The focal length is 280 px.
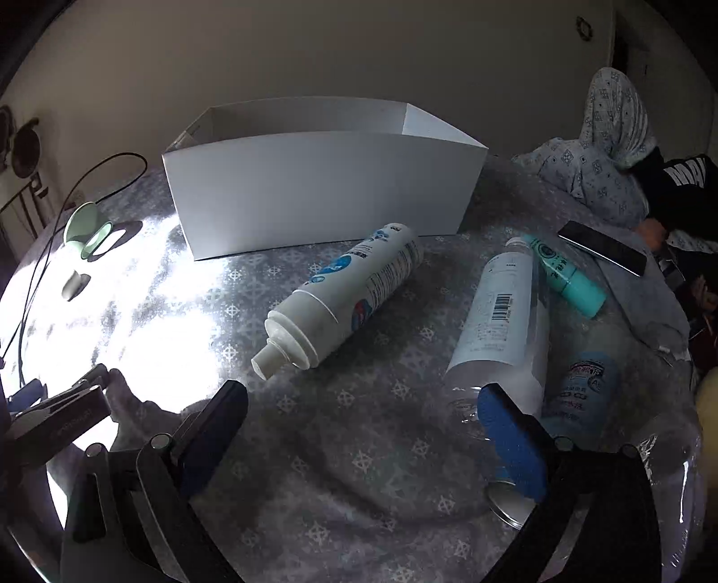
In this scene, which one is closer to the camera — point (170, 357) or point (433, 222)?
point (170, 357)

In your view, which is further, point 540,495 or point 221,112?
point 221,112

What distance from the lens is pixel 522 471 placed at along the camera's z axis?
0.208 feet

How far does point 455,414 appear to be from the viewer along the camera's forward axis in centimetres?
16.7

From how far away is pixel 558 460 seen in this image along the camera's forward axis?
0.178ft

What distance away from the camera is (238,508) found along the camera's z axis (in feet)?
0.400

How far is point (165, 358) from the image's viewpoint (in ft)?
0.578

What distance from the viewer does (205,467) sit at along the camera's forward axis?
0.070 m

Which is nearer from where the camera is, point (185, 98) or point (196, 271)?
point (196, 271)

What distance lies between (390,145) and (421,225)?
0.311 feet

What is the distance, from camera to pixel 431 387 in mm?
178

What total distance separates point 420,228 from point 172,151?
242 millimetres

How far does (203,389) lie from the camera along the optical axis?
0.166 metres

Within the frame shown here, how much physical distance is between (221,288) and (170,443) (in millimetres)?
175

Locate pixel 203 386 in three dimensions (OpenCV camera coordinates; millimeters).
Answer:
(-96, 50, 167)

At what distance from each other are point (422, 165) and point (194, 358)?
243mm

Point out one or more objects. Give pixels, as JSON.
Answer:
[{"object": "blue label", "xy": [579, 395]}, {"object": "dark phone", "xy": [601, 246]}, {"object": "white spray bottle", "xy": [344, 292]}, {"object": "white open box", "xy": [324, 183]}, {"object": "barcode", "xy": [502, 306]}, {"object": "teal bottle", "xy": [568, 278]}]

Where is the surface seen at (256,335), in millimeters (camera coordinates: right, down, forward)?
(-65, 16, 196)
